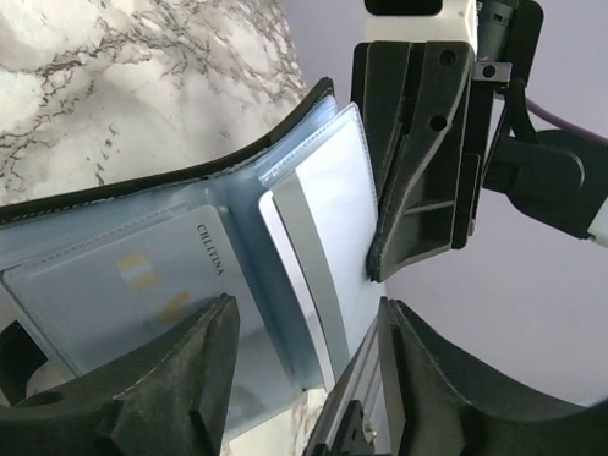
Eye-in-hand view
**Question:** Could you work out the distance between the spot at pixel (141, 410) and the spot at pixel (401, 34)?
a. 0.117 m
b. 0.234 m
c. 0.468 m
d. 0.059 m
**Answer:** b. 0.234 m

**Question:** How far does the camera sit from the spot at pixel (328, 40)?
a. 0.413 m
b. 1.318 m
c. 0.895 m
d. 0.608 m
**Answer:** d. 0.608 m

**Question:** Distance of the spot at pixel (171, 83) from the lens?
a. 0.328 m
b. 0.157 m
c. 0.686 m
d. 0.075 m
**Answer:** a. 0.328 m

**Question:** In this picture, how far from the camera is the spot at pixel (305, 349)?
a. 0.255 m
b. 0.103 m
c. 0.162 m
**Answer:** c. 0.162 m

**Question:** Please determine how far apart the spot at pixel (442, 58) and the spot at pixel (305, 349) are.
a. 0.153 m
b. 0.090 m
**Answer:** a. 0.153 m

